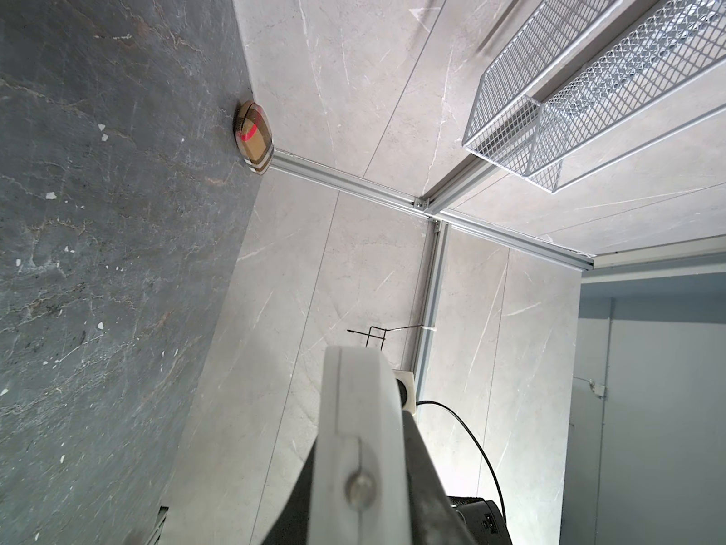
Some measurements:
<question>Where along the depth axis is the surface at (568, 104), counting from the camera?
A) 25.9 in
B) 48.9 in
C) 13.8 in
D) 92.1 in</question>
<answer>C</answer>
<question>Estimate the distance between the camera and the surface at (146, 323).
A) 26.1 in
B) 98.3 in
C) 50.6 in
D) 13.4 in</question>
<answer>D</answer>
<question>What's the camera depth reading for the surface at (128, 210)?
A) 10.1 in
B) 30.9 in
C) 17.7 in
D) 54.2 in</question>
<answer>A</answer>
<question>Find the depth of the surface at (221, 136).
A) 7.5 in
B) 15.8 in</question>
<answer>B</answer>
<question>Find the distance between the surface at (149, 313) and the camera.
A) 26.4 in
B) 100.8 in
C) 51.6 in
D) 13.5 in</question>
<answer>D</answer>
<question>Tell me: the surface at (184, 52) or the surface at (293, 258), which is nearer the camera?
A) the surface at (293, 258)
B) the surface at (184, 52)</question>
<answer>B</answer>
